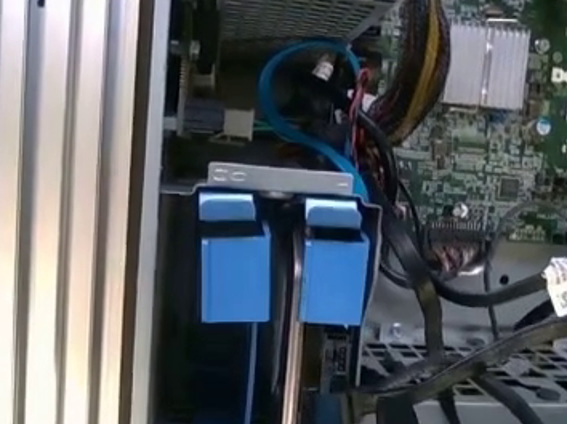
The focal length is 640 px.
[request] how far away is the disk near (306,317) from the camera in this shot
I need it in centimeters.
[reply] 19.5 centimeters
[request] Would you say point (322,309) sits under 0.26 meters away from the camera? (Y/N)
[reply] Y
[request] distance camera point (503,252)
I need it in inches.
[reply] 14.0 inches
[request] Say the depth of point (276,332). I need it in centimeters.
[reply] 21.1 centimeters
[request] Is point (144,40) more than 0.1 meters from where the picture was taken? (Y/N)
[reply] Y
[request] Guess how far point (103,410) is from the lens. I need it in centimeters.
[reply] 35.3 centimeters
